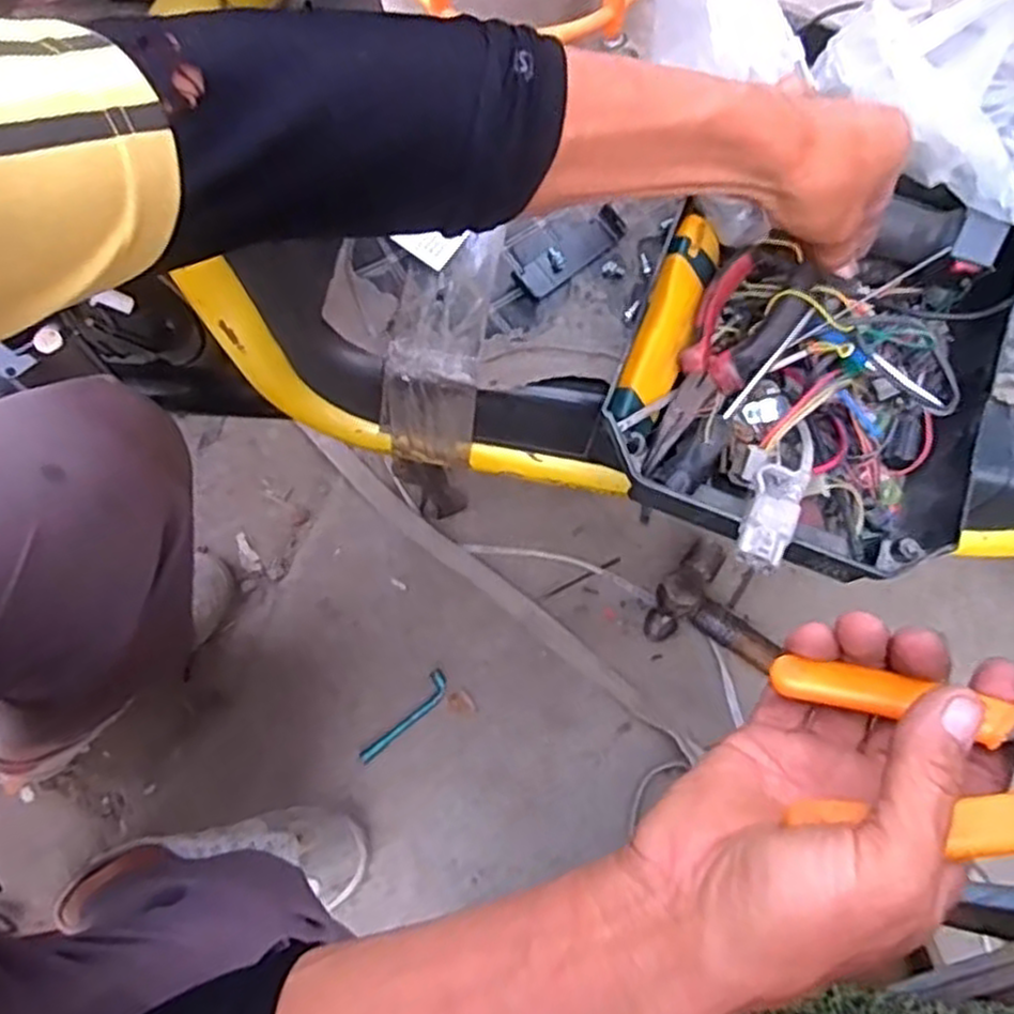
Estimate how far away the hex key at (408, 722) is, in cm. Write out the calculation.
Edge pixels: (445, 675), (365, 765)
True size ~ 12.5 cm
Size in pixels = sqrt((445 - 365)**2 + (765 - 675)**2) = 120 px
Focal length ~ 790 px
Distance from the camera = focal length * true size / size in pixels = 790 * 12.5 / 120 = 82.3 cm
